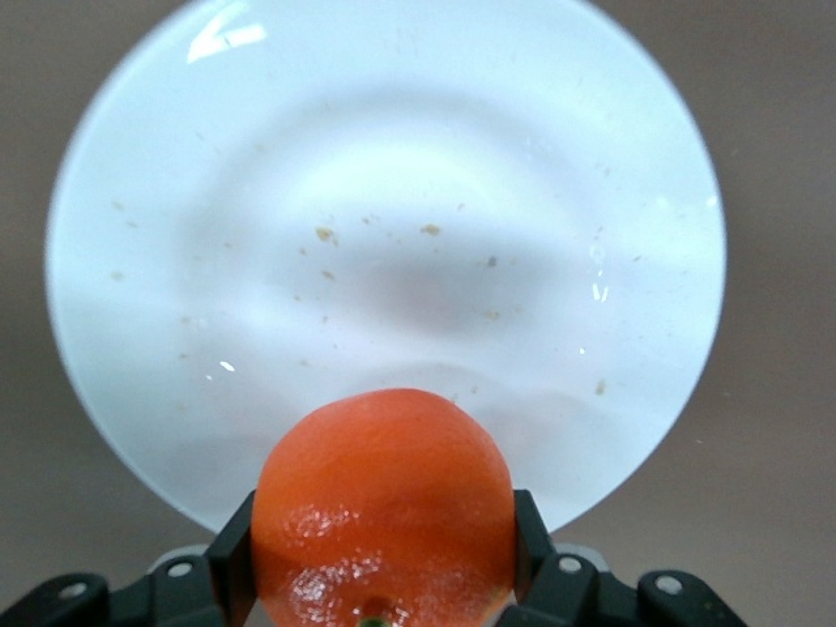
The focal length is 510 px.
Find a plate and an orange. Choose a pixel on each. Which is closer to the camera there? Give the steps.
Plate: at (392, 196), depth: about 17.5 cm
Orange: at (382, 503), depth: about 12.0 cm
Depths: 12.0 < 17.5
Closer to the camera: orange
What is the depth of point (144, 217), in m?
0.162
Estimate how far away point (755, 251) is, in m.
0.206
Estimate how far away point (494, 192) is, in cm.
17.6
